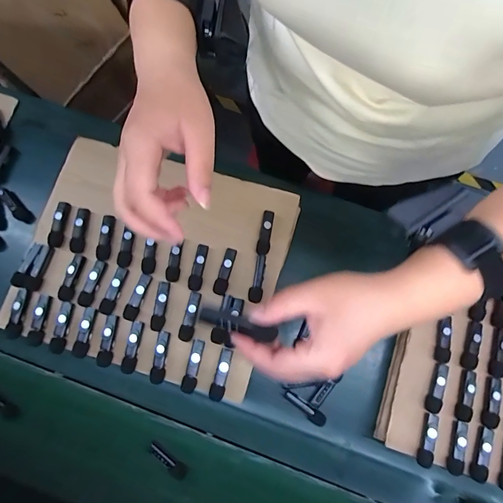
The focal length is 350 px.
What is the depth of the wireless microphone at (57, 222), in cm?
49.6
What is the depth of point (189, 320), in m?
0.461
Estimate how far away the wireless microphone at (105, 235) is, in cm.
48.9
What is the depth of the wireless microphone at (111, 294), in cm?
47.2
